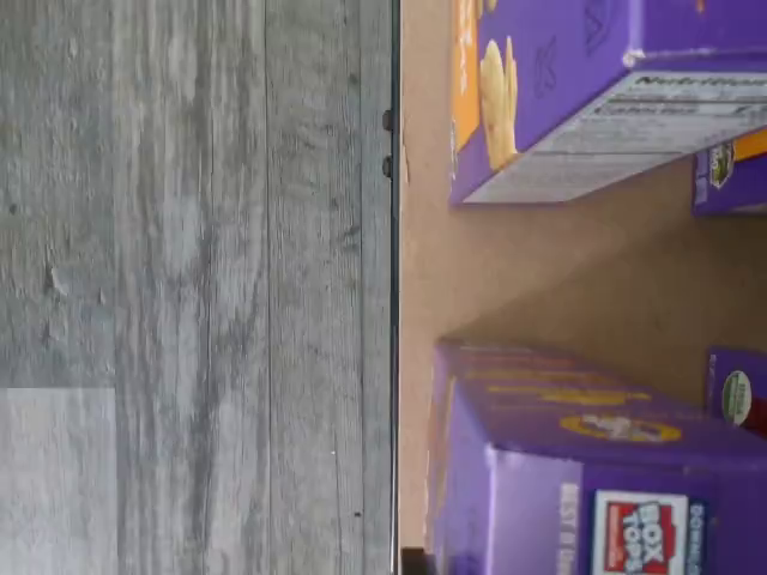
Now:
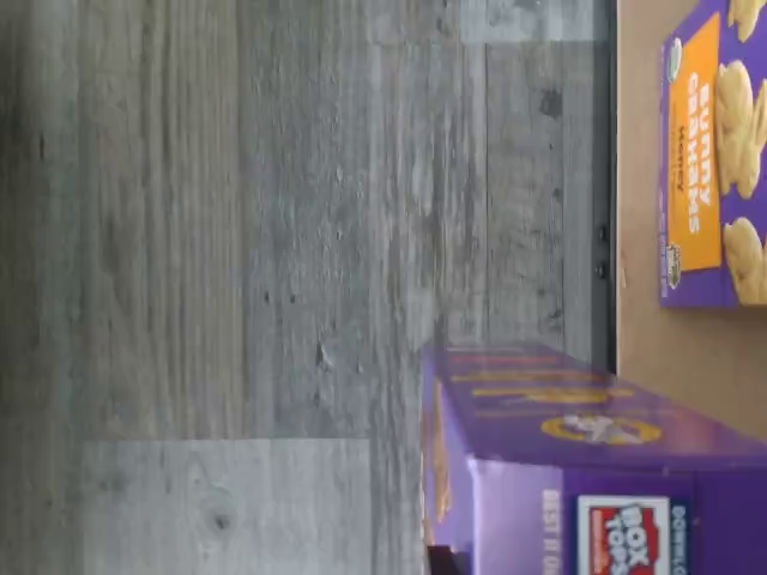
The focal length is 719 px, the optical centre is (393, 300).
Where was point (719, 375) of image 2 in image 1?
[520, 295]
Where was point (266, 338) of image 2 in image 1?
out of view
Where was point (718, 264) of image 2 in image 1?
[477, 122]
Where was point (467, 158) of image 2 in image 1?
[241, 31]
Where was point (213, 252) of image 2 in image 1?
out of view
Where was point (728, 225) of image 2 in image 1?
[482, 62]
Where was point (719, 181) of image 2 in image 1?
[476, 5]
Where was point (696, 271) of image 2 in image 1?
[466, 144]
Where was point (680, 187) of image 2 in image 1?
[456, 39]
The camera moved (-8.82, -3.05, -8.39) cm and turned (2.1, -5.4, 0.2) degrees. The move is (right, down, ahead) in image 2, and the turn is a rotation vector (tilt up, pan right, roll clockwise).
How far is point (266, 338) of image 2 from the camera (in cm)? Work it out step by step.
In image 1: out of view, so can't triangulate
Depth by eye ~ 45.9 cm
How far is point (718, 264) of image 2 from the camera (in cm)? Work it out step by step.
In image 1: (477, 122)
Lens distortion: small
Corrected for the turn = (477, 122) rotated by (-2.1, 5.4, -0.2) degrees = (545, 147)
Parallax in x = 545 - 718 = -173 px
Pixels from centre = 545 - 393 = 152 px
Depth = (focal length * move right - pixels from centre * move ahead) / parallax = (719 * (-8.82) - 152 * (-8.39)) / (-173) = (-6341.58 - (-1275.28)) / (-173) = -5066.3 / (-173) = 29.3 cm
